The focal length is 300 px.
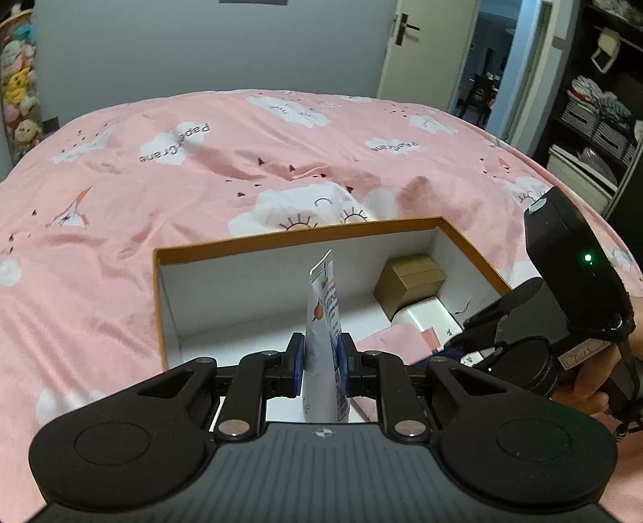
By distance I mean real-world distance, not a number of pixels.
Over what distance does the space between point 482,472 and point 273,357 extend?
0.280 feet

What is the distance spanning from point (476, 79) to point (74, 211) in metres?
5.012

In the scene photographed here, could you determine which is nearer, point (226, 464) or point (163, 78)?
point (226, 464)

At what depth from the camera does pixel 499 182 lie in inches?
20.76

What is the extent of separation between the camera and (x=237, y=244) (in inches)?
8.93

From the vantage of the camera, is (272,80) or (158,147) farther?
(272,80)

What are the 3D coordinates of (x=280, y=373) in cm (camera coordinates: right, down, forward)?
(-1.5, 3.8, 10.4)

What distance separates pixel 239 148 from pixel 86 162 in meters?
0.349

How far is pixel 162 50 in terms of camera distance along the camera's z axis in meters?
1.211

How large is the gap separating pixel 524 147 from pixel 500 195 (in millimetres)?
1852

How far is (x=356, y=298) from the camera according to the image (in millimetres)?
352

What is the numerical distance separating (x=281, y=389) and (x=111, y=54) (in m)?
2.013

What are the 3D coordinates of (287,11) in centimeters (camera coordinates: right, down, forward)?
(-22.1, -158.6, 133.2)

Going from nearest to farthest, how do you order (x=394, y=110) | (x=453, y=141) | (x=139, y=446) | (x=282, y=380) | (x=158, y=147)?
1. (x=139, y=446)
2. (x=282, y=380)
3. (x=158, y=147)
4. (x=453, y=141)
5. (x=394, y=110)

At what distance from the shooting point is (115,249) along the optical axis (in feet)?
0.960

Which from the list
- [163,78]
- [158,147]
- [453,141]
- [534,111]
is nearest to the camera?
[158,147]

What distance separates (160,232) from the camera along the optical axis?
336 millimetres

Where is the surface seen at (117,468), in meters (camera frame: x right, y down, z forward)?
(-0.039, 0.038, 0.037)

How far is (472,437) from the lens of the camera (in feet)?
0.162

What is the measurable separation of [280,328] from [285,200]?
17.5 centimetres

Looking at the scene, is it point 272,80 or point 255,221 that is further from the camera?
point 272,80

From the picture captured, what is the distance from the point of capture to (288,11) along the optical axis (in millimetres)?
1336

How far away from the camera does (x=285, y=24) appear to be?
1.396 metres
